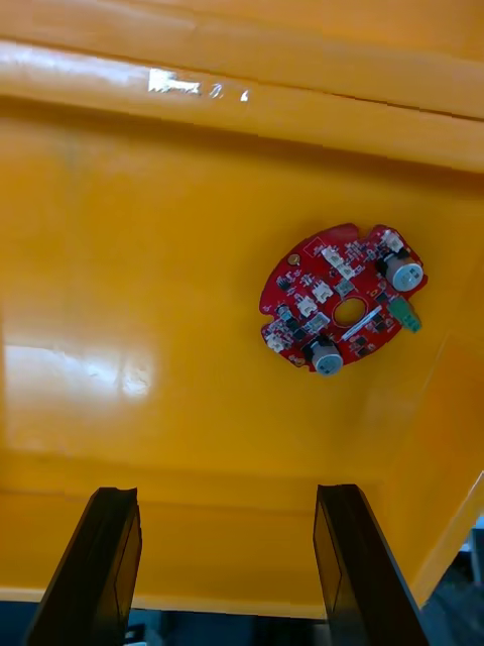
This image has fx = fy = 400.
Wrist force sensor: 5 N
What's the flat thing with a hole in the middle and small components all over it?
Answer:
A circuit board
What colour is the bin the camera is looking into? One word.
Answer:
Orange
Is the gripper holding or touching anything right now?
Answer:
No, the gripper's fingers are open with nothing between them.
Find the difference in distance from the camera, the point at x=45, y=531 versus the point at x=55, y=139. Report lengths in inches.
Answer:
3.6
The circuit board at x=342, y=300 closer than the point at x=128, y=393? Answer yes or no.
Answer:
yes
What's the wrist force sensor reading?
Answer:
The wrist force sensor reads 5 N.
